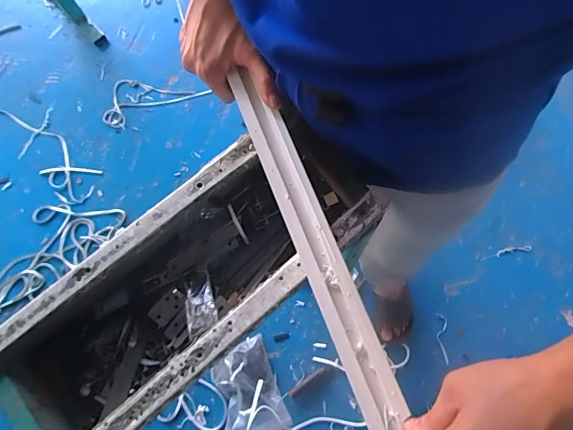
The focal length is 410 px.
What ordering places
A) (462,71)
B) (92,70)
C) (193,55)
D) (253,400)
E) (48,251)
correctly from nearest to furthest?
(462,71) < (193,55) < (253,400) < (48,251) < (92,70)

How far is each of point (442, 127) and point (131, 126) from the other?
4.294ft

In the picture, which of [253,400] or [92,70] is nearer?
[253,400]

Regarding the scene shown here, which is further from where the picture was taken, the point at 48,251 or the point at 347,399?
the point at 48,251

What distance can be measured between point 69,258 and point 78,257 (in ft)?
0.081

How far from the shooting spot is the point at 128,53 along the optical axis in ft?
4.901

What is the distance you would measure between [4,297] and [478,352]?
144.9cm

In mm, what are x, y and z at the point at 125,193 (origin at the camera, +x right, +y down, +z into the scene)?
(-525, -69, 1383)

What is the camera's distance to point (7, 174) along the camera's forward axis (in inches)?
55.86

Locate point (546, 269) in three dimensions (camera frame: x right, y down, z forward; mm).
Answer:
(794, 165, 1204)

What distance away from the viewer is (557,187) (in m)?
1.272

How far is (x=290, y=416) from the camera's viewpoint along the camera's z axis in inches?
44.49

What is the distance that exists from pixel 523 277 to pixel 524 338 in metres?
0.181

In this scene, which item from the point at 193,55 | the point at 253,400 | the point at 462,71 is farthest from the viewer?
the point at 253,400

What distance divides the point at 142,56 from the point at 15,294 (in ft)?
2.906

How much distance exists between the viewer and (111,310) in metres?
0.473

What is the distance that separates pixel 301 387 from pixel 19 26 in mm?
1594

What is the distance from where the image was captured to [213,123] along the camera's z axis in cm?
141.1

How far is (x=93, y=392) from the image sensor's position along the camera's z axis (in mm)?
457

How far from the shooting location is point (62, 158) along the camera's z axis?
1.415 meters

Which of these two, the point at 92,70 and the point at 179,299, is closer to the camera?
the point at 179,299

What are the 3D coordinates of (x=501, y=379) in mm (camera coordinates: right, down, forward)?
(141, 108, 261)

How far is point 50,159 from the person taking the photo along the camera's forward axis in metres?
1.424
